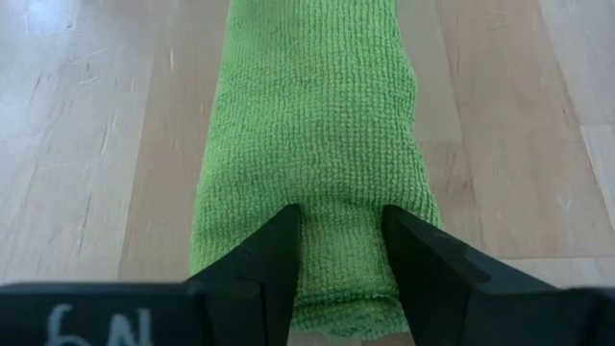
Question: Q: in the gripper's own frame, how should the end effector translate to align with the lime green towel at (312, 148)? Answer in cm.
Answer: 0.9 centimetres to the left and 2.6 centimetres up to line up with the lime green towel at (312, 148).

Question: Find the depth of the lime green towel at (312, 148). Answer in cm.
Answer: About 10.7 centimetres from the camera.

